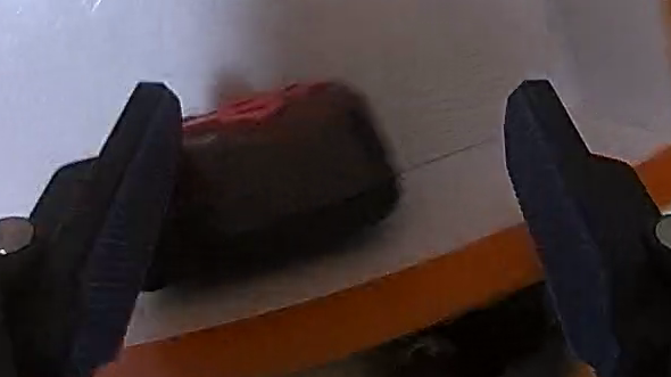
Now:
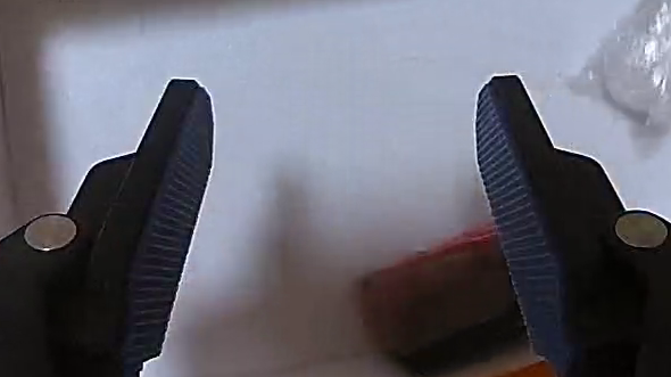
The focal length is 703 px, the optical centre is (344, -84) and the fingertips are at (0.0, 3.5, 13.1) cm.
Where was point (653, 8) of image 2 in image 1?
out of view
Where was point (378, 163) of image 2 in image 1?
[60, 7]
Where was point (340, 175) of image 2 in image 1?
[16, 25]
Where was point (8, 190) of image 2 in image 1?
out of view
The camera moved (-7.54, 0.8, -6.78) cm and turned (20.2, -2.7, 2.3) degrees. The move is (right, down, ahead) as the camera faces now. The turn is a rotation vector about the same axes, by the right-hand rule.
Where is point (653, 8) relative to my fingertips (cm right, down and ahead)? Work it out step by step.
Same point in image 1: out of view, so can't triangulate
Depth ~ 23.1 cm
Right of the camera ~ 11.0 cm
Down from the camera ~ 3.2 cm
Offset = (right, down, depth) - fingertips = (11.0, 3.2, 23.1) - (0.0, 3.5, 13.1) = (11.0, -0.3, 10.0) cm
Between the fingers? no
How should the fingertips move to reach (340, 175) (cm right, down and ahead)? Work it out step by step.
Same point in image 1: (16, 25)
Lens distortion: too large to triangulate
Depth ~ 19.9 cm
Right of the camera ~ -0.1 cm
Down from the camera ~ 7.7 cm
Offset = (right, down, depth) - fingertips = (-0.1, 7.7, 19.9) - (0.0, 3.5, 13.1) = (-0.1, 4.2, 6.8) cm
Between the fingers? no
